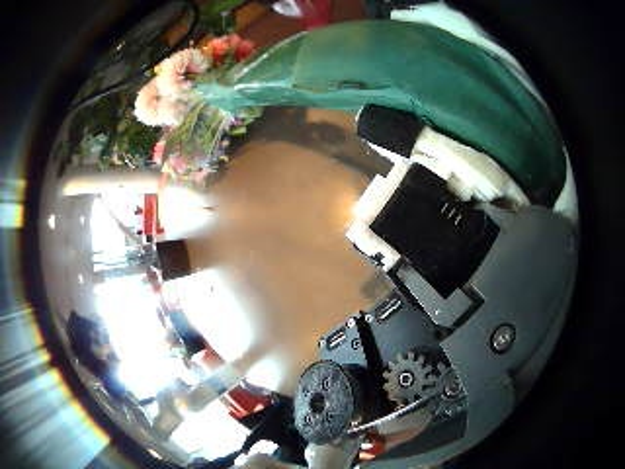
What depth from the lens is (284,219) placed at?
0.603ft

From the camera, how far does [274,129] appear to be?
18.4cm

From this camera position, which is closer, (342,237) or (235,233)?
(342,237)

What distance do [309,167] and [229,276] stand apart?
0.235m

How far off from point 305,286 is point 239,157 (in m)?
0.230

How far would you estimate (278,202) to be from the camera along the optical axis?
187 millimetres

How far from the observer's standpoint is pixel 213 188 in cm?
26.0

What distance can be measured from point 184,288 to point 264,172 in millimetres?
507

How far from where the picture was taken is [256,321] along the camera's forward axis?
223 mm

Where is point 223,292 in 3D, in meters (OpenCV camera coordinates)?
(-0.174, 0.126, 0.264)

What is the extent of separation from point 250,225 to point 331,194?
0.423ft

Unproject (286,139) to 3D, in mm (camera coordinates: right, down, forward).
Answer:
(-29, -121, 176)

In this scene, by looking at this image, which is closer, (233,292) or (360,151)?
(360,151)

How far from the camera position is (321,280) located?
0.539 feet

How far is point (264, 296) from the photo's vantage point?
208 mm

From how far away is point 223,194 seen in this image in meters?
0.243

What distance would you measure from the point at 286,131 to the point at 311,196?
10.1 cm

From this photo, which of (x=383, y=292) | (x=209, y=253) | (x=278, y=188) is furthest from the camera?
(x=209, y=253)

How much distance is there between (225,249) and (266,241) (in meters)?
0.108

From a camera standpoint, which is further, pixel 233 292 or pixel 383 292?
pixel 233 292

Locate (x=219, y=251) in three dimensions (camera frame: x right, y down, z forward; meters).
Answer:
(-0.172, 0.039, 0.259)

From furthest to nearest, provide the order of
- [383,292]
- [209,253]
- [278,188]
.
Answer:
[209,253] → [278,188] → [383,292]

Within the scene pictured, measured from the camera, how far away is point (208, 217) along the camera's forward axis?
0.275 meters
